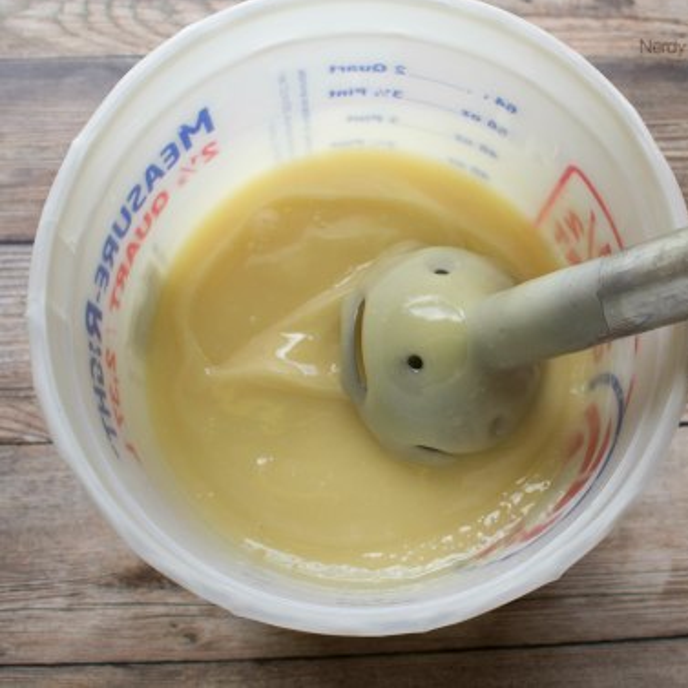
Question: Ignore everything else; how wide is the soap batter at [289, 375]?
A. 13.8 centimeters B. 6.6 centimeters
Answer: A

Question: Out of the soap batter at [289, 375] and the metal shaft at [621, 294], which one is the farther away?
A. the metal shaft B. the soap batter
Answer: B

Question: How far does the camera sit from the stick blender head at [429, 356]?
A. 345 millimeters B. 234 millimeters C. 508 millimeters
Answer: C

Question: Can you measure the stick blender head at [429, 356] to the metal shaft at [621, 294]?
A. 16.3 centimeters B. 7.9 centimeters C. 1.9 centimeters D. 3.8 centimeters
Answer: B

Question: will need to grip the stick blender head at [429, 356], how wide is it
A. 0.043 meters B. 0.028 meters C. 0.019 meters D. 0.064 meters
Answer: D

